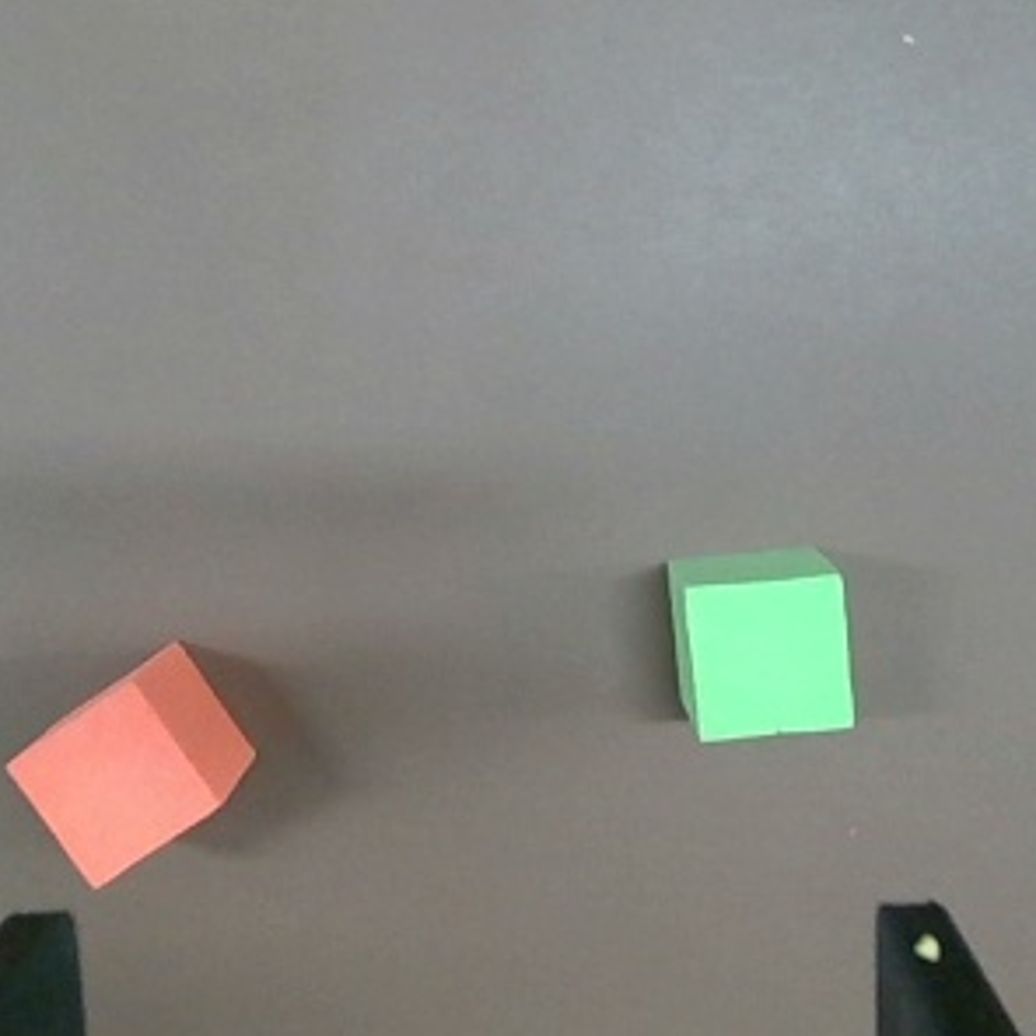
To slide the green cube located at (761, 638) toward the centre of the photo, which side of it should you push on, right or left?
right
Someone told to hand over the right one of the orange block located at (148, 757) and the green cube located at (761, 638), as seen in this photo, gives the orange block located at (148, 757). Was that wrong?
yes
